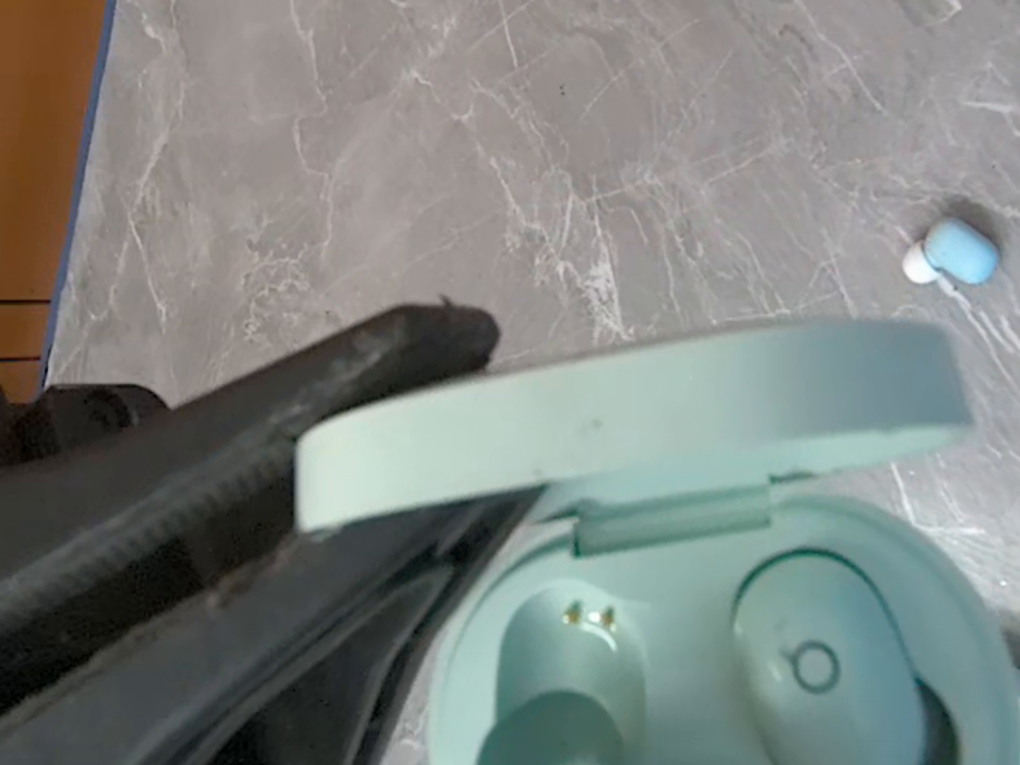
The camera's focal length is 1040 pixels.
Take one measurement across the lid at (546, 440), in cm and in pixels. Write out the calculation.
True size ≈ 5.3 cm
Endpoints: (297, 482), (957, 372)
Size in pixels = √((957 - 297)² + (482 - 372)²) = 669 px
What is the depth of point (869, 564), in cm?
9.8
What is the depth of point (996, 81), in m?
0.32
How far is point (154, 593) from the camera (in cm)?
9.7
